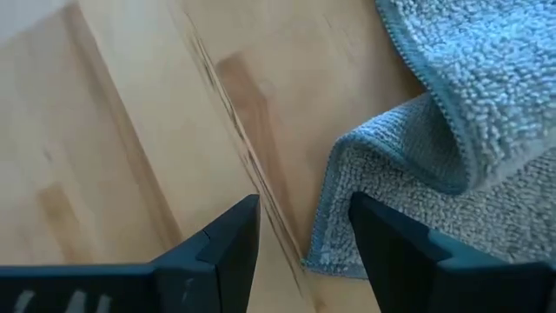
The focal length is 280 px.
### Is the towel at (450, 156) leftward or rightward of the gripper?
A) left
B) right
B) right

